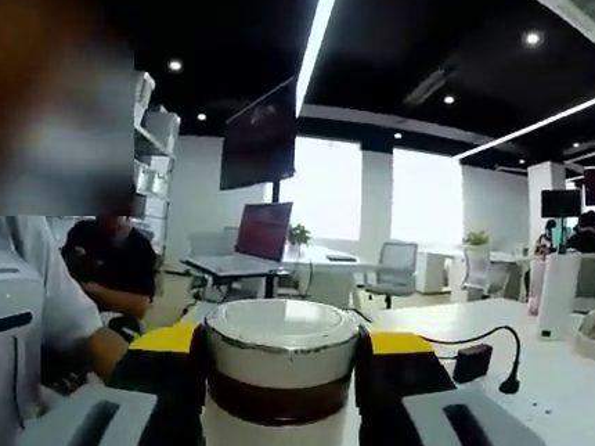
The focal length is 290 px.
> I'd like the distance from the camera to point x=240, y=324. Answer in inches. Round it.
Around 4 inches.
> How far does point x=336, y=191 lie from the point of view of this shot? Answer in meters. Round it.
The depth is 5.00 meters.
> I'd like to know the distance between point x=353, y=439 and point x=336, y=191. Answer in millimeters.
About 4818 millimeters, straight-line.
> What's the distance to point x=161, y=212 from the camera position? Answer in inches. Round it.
That's 141 inches.
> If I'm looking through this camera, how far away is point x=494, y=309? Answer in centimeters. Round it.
The camera is 84 centimeters from point x=494, y=309.
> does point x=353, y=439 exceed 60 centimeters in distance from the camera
no
